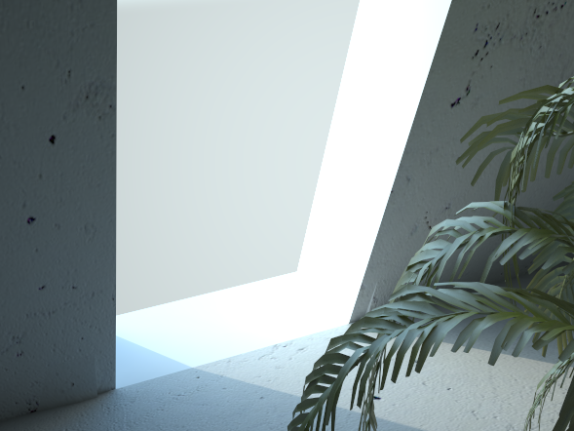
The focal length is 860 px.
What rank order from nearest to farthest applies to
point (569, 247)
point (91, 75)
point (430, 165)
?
point (569, 247) → point (91, 75) → point (430, 165)

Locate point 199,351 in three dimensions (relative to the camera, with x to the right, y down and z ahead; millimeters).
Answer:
(-235, 369, 2416)

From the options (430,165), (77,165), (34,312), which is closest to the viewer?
(77,165)

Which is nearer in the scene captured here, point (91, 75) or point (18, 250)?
point (91, 75)

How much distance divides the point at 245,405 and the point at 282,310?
1.76 ft

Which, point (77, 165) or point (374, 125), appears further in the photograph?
point (374, 125)

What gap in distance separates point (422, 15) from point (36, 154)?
823 mm

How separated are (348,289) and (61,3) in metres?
1.32

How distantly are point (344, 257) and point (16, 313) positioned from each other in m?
0.91

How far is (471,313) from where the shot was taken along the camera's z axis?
3.05ft

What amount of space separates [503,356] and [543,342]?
1.30 metres

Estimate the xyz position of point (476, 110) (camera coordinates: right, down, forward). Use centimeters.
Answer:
(44, -24, 198)

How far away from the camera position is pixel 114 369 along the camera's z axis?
221 centimetres

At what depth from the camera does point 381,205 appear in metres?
2.16

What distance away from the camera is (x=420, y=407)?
196 cm

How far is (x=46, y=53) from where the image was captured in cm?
143

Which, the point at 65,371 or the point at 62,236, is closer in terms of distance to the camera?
the point at 62,236

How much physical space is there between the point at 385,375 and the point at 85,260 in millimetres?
1089

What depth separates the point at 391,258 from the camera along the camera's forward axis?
2.33 meters

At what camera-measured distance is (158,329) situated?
2538mm

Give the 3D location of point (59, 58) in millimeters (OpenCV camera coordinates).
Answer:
(-372, -260, 1452)

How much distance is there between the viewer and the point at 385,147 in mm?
2076

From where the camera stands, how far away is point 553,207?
2467 millimetres
